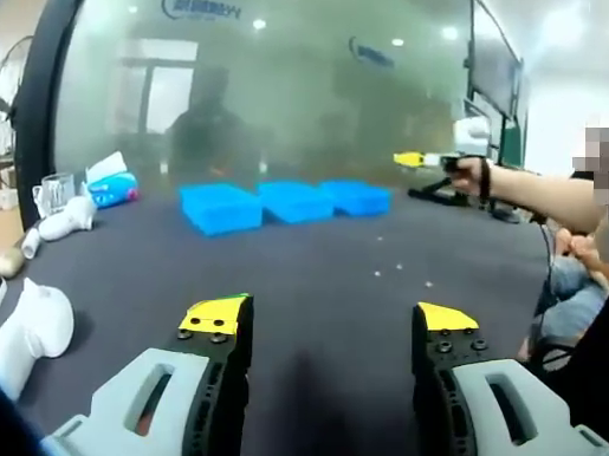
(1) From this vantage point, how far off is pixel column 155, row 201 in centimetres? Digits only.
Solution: 54.0
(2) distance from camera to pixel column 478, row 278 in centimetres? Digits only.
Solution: 29.0
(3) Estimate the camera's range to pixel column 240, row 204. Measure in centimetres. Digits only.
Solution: 40.7
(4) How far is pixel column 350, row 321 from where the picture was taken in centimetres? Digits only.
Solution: 22.6
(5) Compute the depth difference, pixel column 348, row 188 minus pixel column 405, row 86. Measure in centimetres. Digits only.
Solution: -19.9
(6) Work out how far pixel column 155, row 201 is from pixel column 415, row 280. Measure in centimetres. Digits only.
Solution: 57.9
